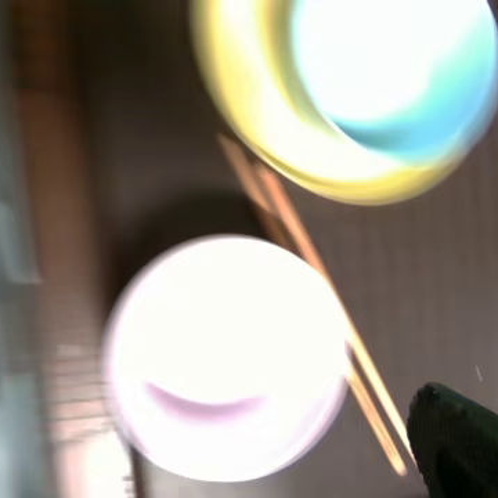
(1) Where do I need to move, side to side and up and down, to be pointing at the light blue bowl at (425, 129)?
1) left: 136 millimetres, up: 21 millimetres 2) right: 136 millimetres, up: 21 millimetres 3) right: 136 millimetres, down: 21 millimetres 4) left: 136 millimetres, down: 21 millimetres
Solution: 2) right: 136 millimetres, up: 21 millimetres
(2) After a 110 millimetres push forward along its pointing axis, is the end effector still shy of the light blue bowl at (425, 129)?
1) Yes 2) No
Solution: 1) Yes
